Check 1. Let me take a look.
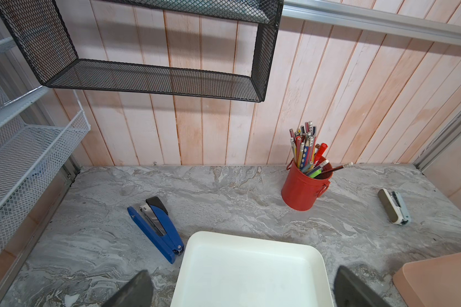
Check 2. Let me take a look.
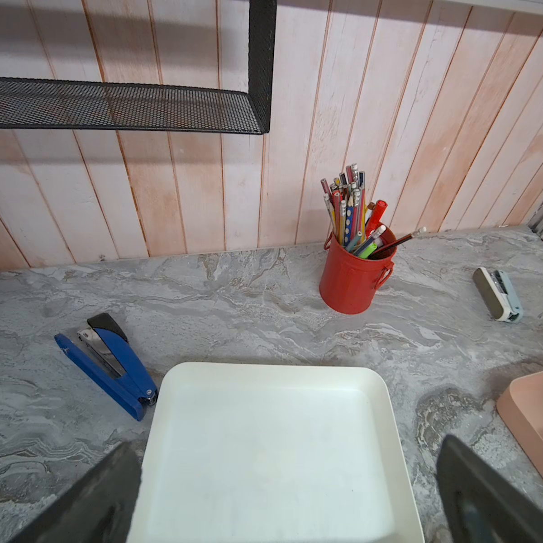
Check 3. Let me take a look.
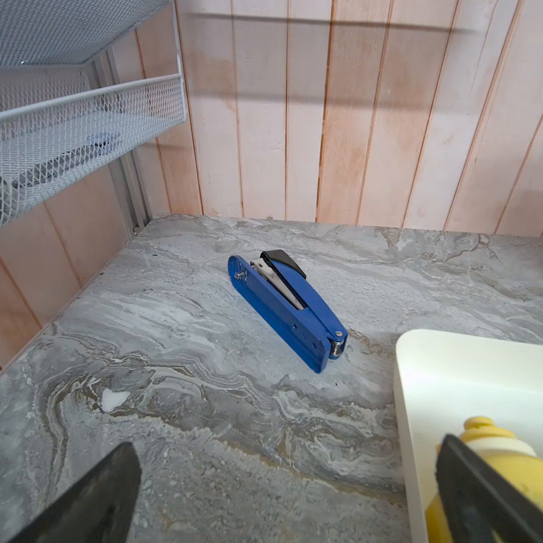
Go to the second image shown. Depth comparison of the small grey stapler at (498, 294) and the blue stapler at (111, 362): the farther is the small grey stapler.
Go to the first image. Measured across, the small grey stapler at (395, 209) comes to 5.5 cm.
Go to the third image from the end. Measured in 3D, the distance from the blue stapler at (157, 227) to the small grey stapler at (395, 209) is 58.7 cm.
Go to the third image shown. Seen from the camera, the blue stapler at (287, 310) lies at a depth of 26.4 cm.
